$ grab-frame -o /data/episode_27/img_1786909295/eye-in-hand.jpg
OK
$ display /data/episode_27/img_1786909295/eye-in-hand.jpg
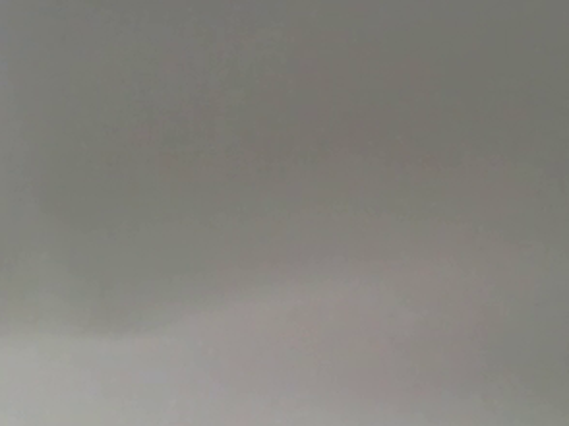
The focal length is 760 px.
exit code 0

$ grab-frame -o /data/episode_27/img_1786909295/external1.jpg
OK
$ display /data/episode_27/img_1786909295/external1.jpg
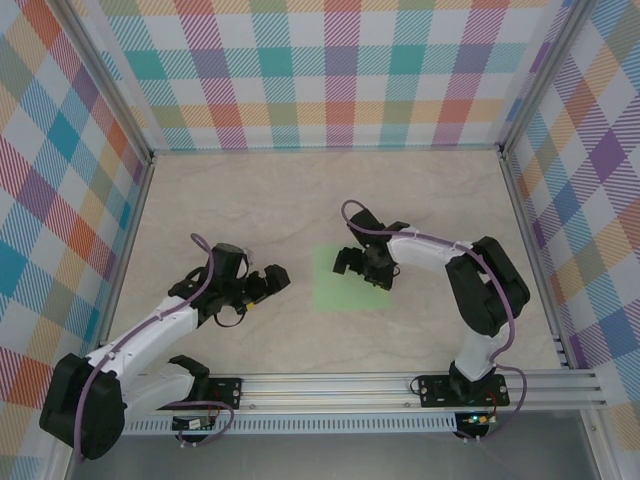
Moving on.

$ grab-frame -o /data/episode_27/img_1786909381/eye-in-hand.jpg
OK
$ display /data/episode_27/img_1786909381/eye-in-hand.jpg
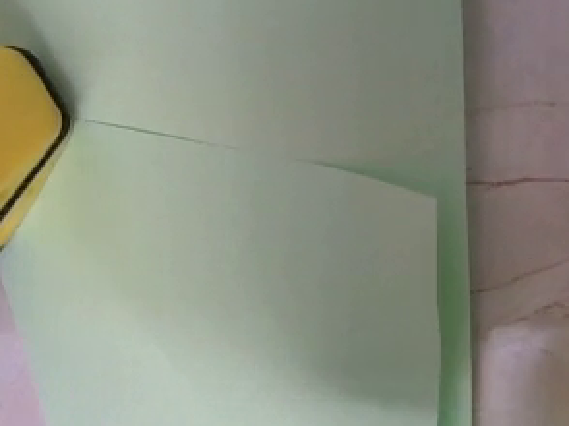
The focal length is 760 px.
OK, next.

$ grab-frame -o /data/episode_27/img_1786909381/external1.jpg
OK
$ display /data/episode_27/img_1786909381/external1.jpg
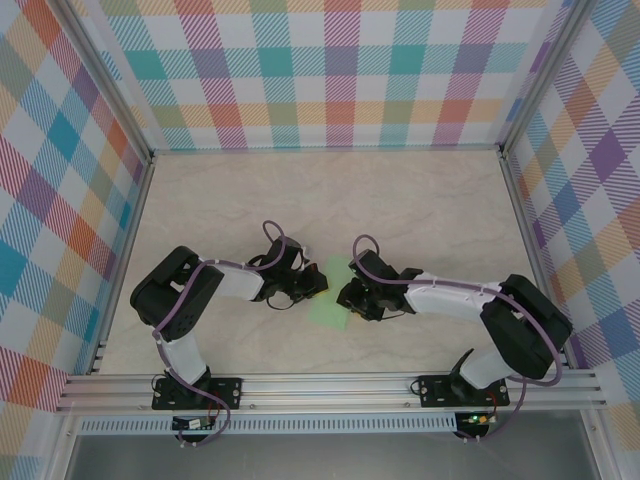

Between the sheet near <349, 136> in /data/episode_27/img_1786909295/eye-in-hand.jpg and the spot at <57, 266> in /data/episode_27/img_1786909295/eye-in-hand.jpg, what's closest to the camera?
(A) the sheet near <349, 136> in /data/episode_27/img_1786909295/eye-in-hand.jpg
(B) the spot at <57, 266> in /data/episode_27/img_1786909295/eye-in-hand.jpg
A
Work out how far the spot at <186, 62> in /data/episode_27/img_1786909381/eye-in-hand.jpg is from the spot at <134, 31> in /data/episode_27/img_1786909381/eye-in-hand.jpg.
10 mm
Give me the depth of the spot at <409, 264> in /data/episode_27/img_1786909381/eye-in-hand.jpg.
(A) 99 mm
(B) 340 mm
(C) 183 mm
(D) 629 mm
A
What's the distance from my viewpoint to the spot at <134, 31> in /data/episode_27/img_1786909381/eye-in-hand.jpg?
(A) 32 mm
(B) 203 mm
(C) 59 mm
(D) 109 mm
D
